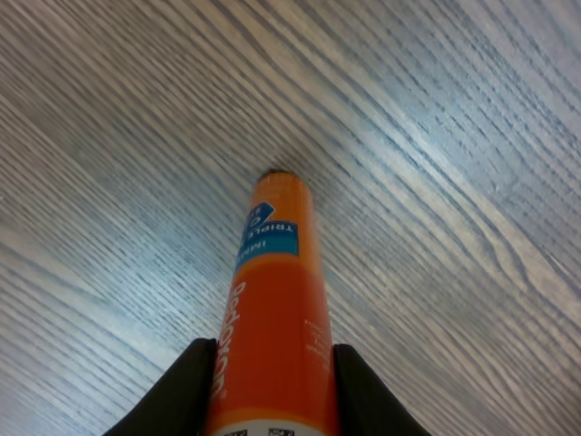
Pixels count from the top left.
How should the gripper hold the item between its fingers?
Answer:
Grip it firmly enough that it doesn't slip, but gently enough not to squash or dent it.
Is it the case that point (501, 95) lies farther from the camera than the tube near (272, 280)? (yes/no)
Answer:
yes
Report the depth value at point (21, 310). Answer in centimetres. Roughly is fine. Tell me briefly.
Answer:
About 20 cm.
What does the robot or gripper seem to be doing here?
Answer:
It seems to be picking up or putting down an item on a wooden surface.
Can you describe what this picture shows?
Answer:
A black two-fingered gripper is around an orange-red tube-like item with a blue label band, seen against a brownish-grey wood-grain surface.
